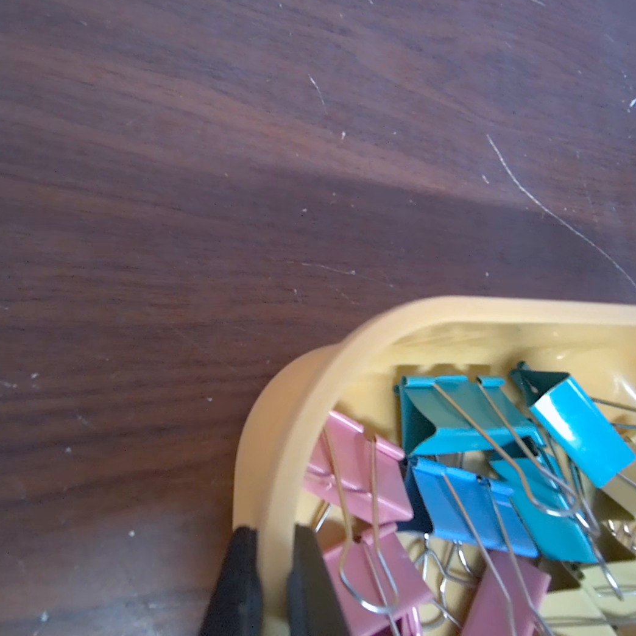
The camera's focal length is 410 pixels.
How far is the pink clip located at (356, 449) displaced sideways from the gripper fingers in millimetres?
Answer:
The left/right gap between the gripper fingers and the pink clip located at (356, 449) measures 31 mm to the right.
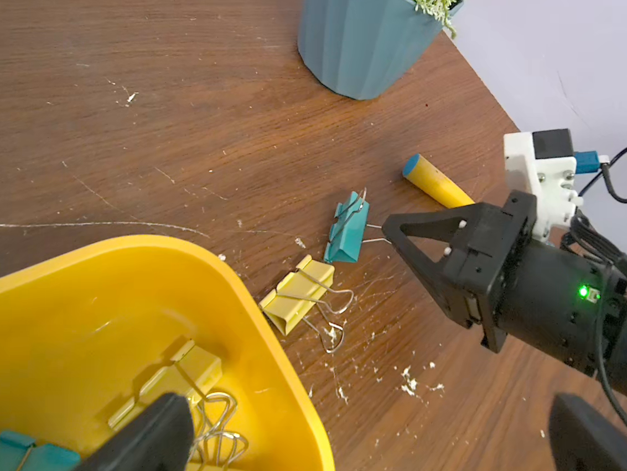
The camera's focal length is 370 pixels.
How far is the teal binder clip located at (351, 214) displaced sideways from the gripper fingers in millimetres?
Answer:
The left/right gap between the gripper fingers and the teal binder clip located at (351, 214) measures 11 mm to the left.
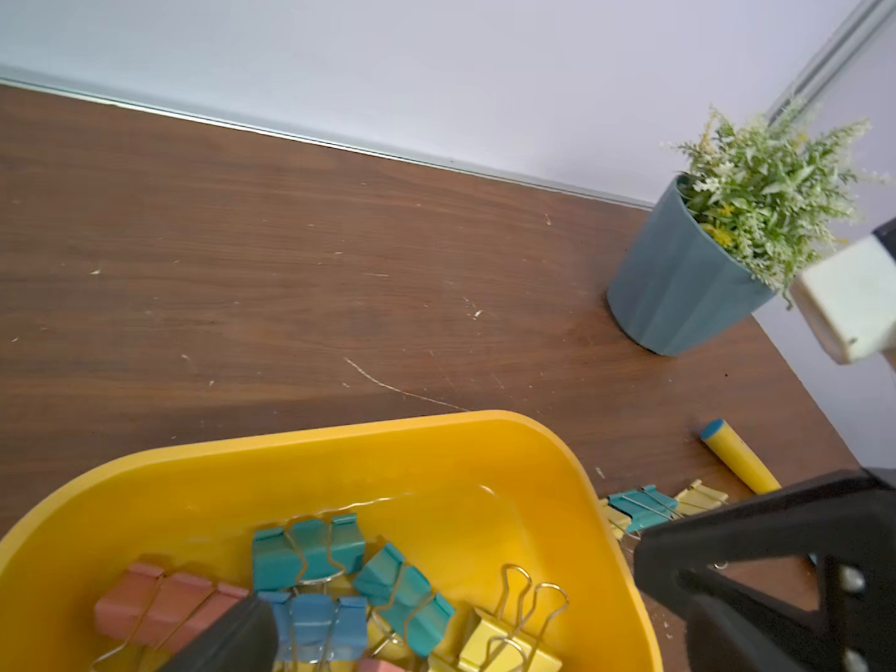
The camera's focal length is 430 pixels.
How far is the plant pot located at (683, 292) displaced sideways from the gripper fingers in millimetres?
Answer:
The left/right gap between the gripper fingers and the plant pot located at (683, 292) measures 184 mm to the right.
